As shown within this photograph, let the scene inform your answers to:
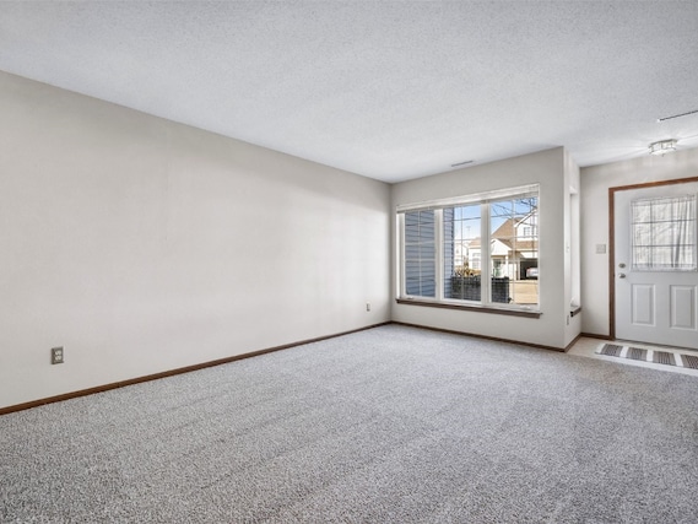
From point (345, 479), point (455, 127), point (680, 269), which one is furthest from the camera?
point (680, 269)

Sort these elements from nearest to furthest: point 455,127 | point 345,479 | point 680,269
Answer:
point 345,479 → point 455,127 → point 680,269

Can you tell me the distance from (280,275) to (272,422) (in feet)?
7.02

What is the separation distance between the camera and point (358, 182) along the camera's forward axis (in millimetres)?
5343

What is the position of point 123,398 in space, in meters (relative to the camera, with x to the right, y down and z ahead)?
(-1.82, 1.09, 2.71)

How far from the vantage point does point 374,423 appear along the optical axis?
2.31 m

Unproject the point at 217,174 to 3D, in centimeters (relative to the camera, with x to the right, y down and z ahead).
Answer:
(-142, -94, 365)

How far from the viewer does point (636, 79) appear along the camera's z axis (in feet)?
8.41

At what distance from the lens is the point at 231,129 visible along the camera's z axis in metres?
3.53

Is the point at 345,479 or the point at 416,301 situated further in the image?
the point at 416,301

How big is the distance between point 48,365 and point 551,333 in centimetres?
506

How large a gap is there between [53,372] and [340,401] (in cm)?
226

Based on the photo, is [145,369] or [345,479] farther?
[145,369]

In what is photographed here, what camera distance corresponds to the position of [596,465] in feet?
6.03

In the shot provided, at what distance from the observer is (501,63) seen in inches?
92.8

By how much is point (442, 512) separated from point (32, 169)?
351cm

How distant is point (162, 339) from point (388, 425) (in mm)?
2278

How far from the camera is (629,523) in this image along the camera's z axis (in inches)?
56.7

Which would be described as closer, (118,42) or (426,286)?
(118,42)

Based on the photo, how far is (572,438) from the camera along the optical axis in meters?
2.12

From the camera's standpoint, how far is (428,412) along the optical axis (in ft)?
8.10

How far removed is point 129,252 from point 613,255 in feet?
19.0

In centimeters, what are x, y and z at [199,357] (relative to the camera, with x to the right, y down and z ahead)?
(-154, 98, 348)
